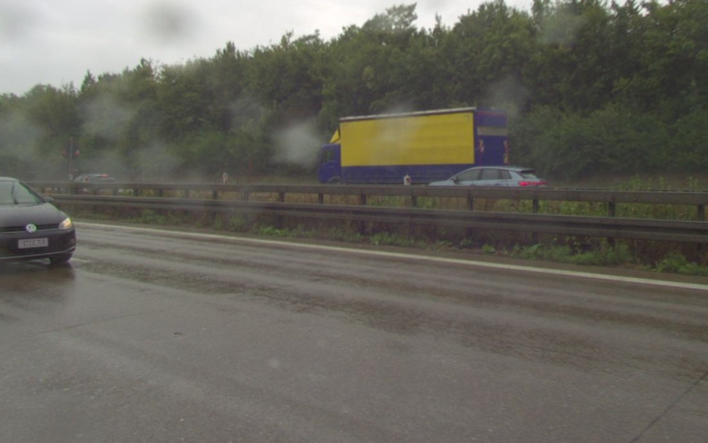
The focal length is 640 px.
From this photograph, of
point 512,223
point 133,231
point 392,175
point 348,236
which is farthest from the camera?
point 392,175

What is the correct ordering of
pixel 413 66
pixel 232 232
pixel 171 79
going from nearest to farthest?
pixel 232 232 < pixel 413 66 < pixel 171 79

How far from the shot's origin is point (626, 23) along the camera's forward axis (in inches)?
1403

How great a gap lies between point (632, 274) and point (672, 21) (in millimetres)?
28459

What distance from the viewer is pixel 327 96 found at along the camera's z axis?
50.8m

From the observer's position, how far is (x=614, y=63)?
3639 centimetres

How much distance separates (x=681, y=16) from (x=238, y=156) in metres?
34.9

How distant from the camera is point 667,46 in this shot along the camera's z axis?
32.8 metres

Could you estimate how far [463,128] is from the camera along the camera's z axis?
84.5ft

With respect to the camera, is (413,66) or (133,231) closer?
(133,231)

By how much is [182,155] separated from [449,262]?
52426 millimetres

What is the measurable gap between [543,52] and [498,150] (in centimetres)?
1587

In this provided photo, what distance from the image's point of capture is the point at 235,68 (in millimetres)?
60556

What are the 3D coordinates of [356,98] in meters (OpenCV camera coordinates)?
(0.20, -9.09, 48.45)

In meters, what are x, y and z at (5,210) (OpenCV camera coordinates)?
(-6.04, -0.19, 11.26)

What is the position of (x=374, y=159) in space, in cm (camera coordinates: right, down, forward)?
(90, -273, 2893)

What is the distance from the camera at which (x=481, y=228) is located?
11495mm

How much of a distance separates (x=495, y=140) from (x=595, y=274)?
1567 cm

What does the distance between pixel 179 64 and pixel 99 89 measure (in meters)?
17.1

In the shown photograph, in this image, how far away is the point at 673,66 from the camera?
33.6m

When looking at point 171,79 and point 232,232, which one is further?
point 171,79

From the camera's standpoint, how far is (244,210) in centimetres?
1594
